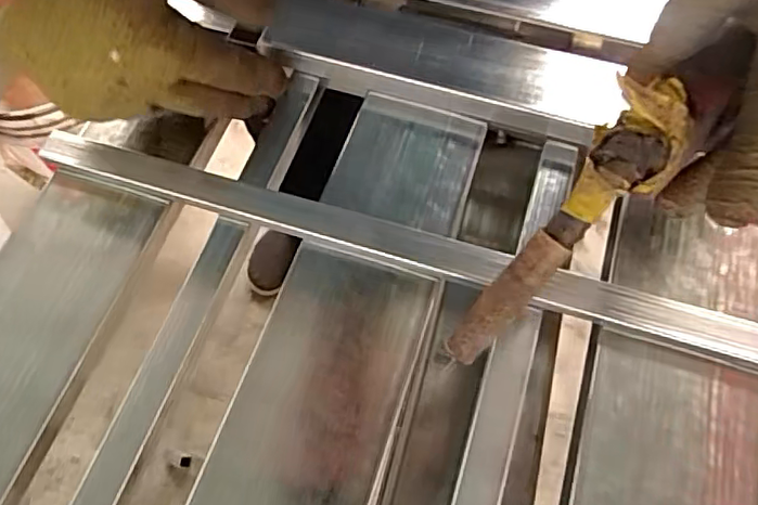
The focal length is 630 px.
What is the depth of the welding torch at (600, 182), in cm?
28.5
